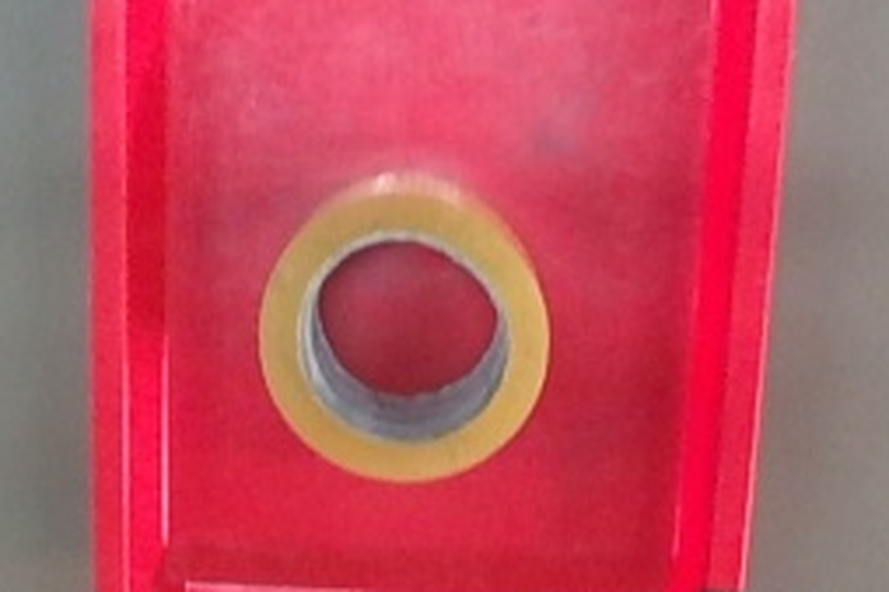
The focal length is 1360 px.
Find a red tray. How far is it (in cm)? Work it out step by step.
Location: (435, 117)
Opposite edges: (92, 254), (767, 276)
Size in the image = sqrt((767 - 92)**2 + (276 - 254)**2) = 675 px
True size ~ 26.4 cm
Depth = focal length * true size / size in the image = 1360 * 26.4 / 675 = 53.2 cm
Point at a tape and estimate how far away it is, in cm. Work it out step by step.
Location: (372, 432)
Opposite edges: (404, 176), (404, 481)
Size in the image = 481 - 176 = 305 px
True size ~ 11.7 cm
Depth = focal length * true size / size in the image = 1360 * 11.7 / 305 = 52.2 cm
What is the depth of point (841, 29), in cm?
54.1
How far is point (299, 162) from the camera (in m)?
0.548
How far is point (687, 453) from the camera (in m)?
0.568
